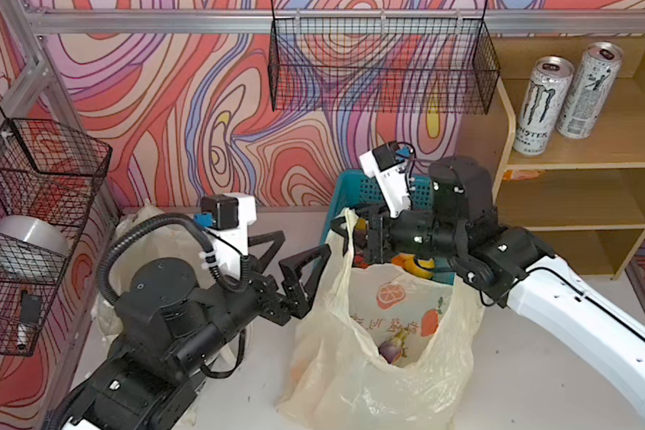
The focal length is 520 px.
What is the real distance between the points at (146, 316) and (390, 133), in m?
0.831
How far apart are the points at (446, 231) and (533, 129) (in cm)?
31.6
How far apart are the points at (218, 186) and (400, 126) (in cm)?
44.3
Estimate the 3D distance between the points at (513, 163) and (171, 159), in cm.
73.5
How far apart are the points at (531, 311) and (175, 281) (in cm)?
36.4
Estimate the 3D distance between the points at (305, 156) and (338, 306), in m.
0.578
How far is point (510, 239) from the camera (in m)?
0.588
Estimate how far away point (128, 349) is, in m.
0.506
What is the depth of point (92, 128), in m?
1.100
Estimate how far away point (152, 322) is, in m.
0.438
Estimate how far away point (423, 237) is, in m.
0.647
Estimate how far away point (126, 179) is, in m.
1.205
